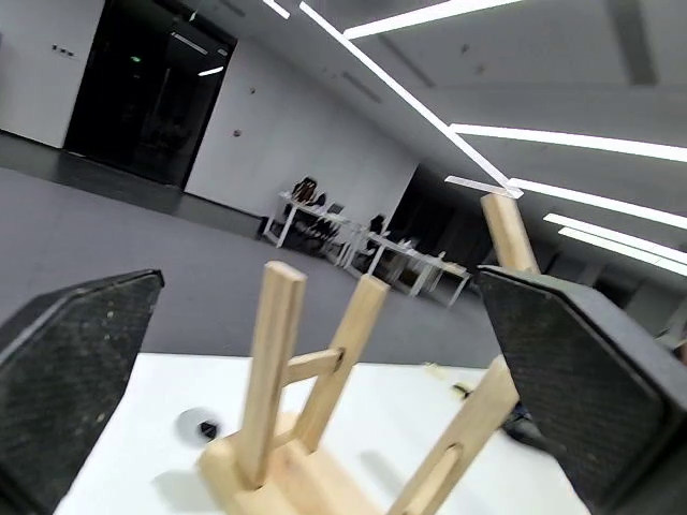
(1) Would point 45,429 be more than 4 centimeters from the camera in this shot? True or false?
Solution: True.
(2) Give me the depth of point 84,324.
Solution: Roughly 6.4 centimeters from the viewpoint.
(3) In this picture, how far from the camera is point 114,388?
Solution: I'd say 7.6 centimeters.
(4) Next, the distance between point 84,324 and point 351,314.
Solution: Estimated: 29.2 centimeters.
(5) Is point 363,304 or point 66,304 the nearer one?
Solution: That's point 66,304.
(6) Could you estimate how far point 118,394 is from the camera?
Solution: I'd say 7.9 centimeters.
